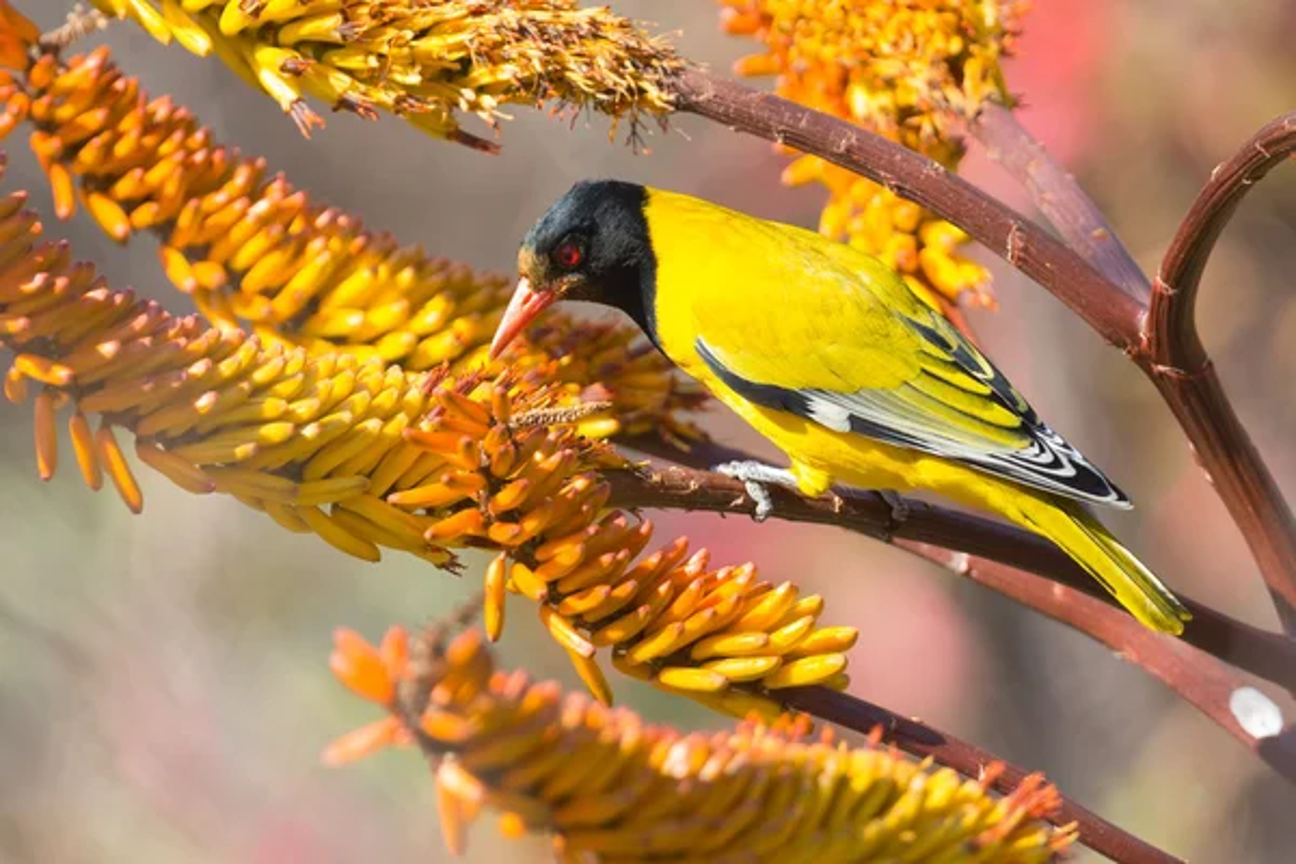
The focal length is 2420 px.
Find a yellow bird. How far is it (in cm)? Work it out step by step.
Pixel: (828, 363)
Edges: (556, 208), (1184, 610)
Size in pixels = sqrt((1184 - 556)^2 + (610 - 208)^2) = 746 px
Actual size ≈ 18.5 cm
Depth = focal length * actual size / size in pixels = 2420 * 18.5 / 746 = 60.0 cm
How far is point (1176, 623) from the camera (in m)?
0.45
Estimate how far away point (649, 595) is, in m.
0.38
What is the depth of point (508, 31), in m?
0.42
